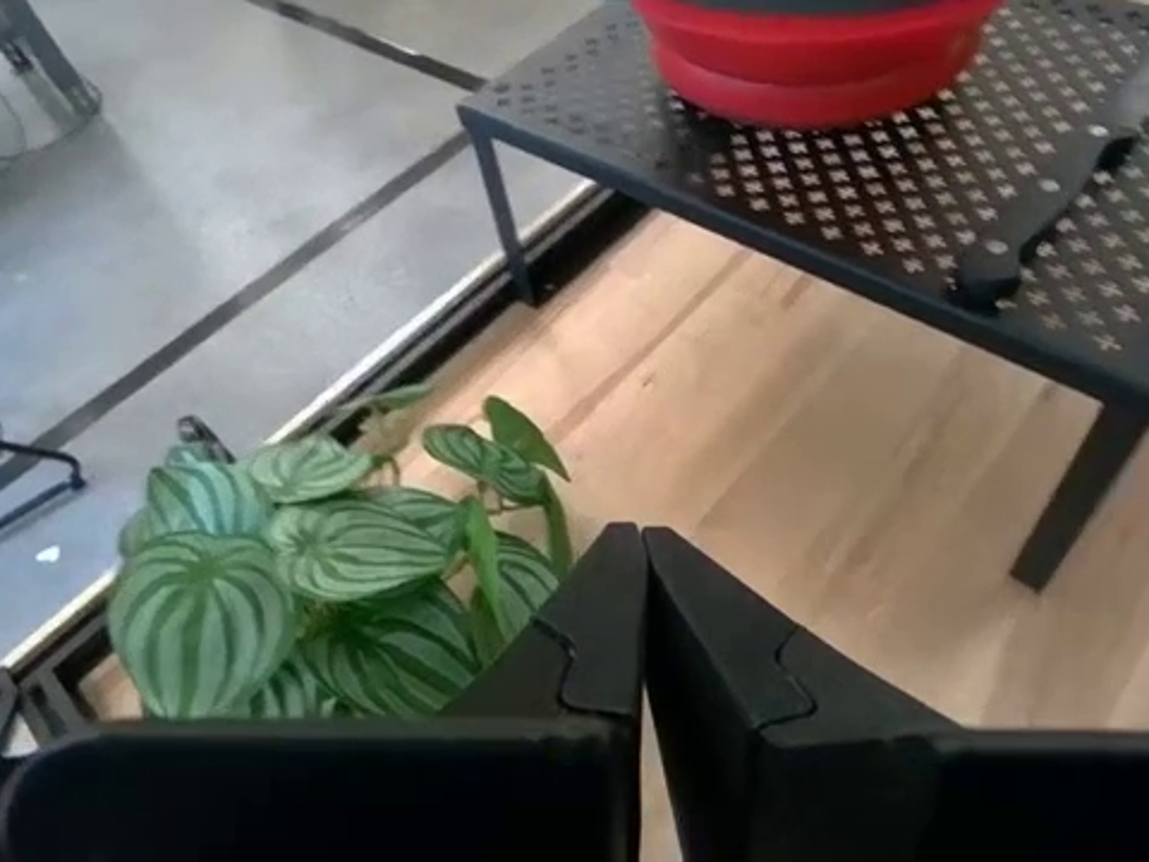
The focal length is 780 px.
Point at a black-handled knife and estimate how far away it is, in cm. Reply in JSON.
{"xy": [1097, 144], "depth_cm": 27.8}
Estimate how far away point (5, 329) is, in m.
1.985
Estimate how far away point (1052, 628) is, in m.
0.324
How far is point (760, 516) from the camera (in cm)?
37.5
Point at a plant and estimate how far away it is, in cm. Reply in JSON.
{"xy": [288, 609], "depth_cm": 22.6}
